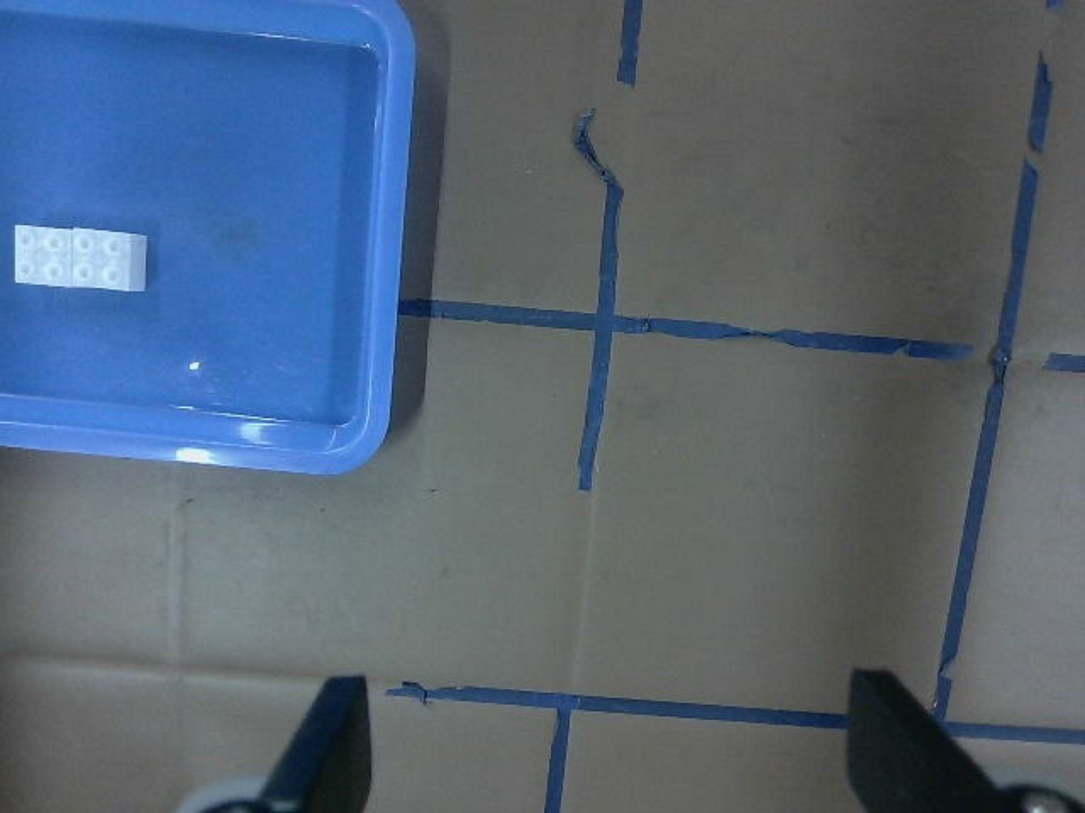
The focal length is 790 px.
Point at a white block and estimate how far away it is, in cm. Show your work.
Position in the image: (43, 249)
Endpoints: (44, 227), (44, 285)
Size in the image = 285 - 227 = 58 px
Physical size: about 3.2 cm
Depth = focal length * physical size / size in the image = 790 * 3.2 / 58 = 43.6 cm
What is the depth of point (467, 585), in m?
0.487
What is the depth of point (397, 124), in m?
0.421
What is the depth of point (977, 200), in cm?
45.5
